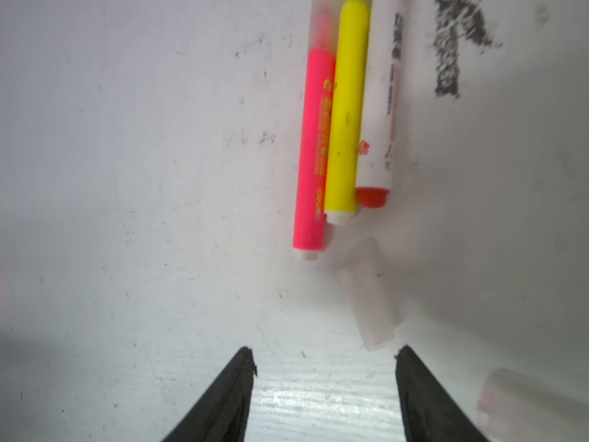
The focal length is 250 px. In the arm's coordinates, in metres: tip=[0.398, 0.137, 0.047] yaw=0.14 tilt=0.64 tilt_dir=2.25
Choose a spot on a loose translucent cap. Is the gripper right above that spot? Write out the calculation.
Loose translucent cap: at (369, 302)
Going straight down, the gripper lands at: (347, 327)
Offset right in the picture ≈ 0.012 m
Offset up in the picture ≈ 0.013 m
Picture right, in the arm's axes = (cos(yaw), sin(yaw)) = (cos(0.14), sin(0.14)) = (0.990, 0.140)
Picture up, in the arm's axes = (-sin(yaw), cos(yaw)) = (-0.140, 0.990)
Move = offset right × picture right + offset up × picture up = 0.012 × (0.990, 0.140) + 0.013 × (-0.140, 0.990) = (0.010, 0.015) m
Target = tip + move = (0.398, 0.137) + (0.010, 0.015) = (0.408, 0.152) m
Length of the move = √(0.010² + 0.015²) = 0.018 m
Lined up (within 0.02 m)? 0.018 < 0.02, so yes
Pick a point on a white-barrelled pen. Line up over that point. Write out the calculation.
White-barrelled pen: at (378, 114)
Going straight down, the gripper lands at: (347, 327)
Offset right in the picture ≈ 0.020 m
Offset up in the picture ≈ 0.094 m
Picture right, in the arm's axes = (cos(yaw), sin(yaw)) = (cos(0.14), sin(0.14)) = (0.990, 0.140)
Picture up, in the arm's axes = (-sin(yaw), cos(yaw)) = (-0.140, 0.990)
Move = offset right × picture right + offset up × picture up = 0.020 × (0.990, 0.140) + 0.094 × (-0.140, 0.990) = (0.007, 0.096) m
Target = tip + move = (0.398, 0.137) + (0.007, 0.096) = (0.405, 0.233) m
Length of the move = √(0.007² + 0.096²) = 0.096 m
Lined up to begin with (within 0.02 m)? 0.096 ≥ 0.02, so no
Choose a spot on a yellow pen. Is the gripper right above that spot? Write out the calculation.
Yellow pen: at (346, 114)
Going straight down, the gripper lands at: (347, 327)
Offset right in the picture ≈ 0.005 m
Offset up in the picture ≈ 0.096 m
Picture right, in the arm's axes = (cos(yaw), sin(yaw)) = (cos(0.14), sin(0.14)) = (0.990, 0.140)
Picture up, in the arm's axes = (-sin(yaw), cos(yaw)) = (-0.140, 0.990)
Move = offset right × picture right + offset up × picture up = 0.005 × (0.990, 0.140) + 0.096 × (-0.140, 0.990) = (-0.008, 0.096) m
Target = tip + move = (0.398, 0.137) + (-0.008, 0.096) = (0.390, 0.233) m
Length of the move = √((-0.008)² + 0.096²) = 0.096 m
Lined up (within 0.02 m)? 0.096 ≥ 0.02, so no
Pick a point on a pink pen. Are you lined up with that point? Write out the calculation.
Pink pen: at (312, 153)
Going straight down, the gripper lands at: (347, 327)
Offset right in the picture ≈ -0.012 m
Offset up in the picture ≈ 0.081 m
Picture right, in the arm's axes = (cos(yaw), sin(yaw)) = (cos(0.14), sin(0.14)) = (0.990, 0.140)
Picture up, in the arm's axes = (-sin(yaw), cos(yaw)) = (-0.140, 0.990)
Move = offset right × picture right + offset up × picture up = -0.012 × (0.990, 0.140) + 0.081 × (-0.140, 0.990) = (-0.023, 0.079) m
Target = tip + move = (0.398, 0.137) + (-0.023, 0.079) = (0.375, 0.216) m
Length of the move = √((-0.023)² + 0.079²) = 0.082 m
Lined up (within 0.02 m)? 0.082 ≥ 0.02, so no
